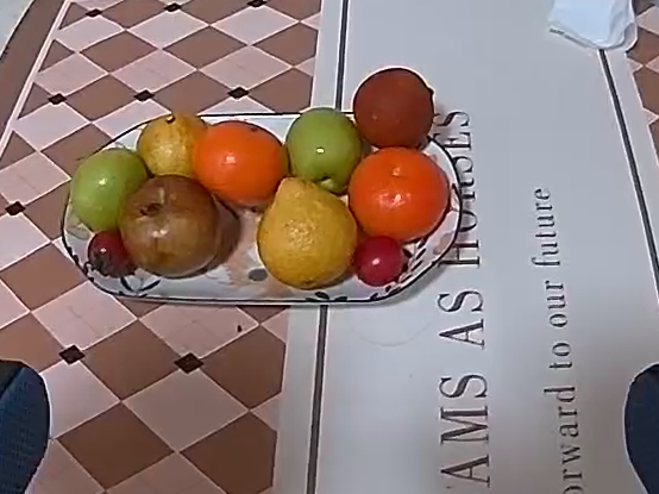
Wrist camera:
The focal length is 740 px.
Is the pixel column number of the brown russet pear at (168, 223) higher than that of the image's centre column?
no
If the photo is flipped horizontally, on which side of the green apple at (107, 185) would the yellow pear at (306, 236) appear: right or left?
left
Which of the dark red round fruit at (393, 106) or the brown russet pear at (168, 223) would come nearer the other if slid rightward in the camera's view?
the brown russet pear
